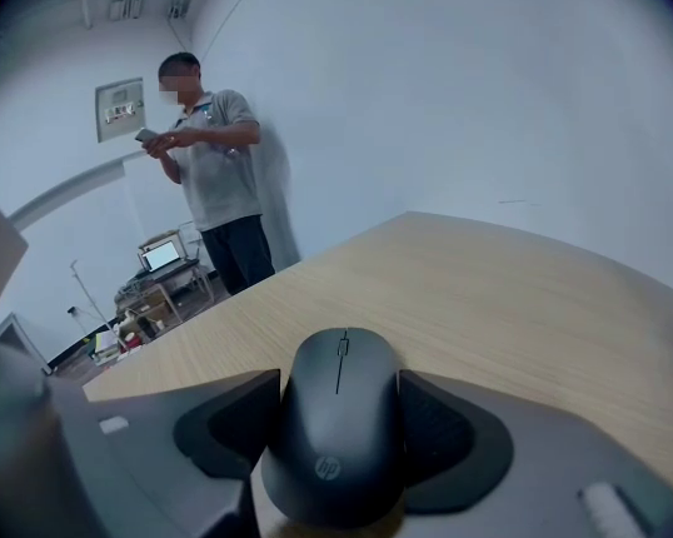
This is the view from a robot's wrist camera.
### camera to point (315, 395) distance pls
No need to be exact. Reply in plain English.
That's 3 in.

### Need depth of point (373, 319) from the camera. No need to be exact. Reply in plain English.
The depth is 6 in.

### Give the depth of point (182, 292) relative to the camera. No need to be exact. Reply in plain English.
Estimated at 66 in.

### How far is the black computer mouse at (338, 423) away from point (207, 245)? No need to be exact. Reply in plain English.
Around 36 in, point to point.

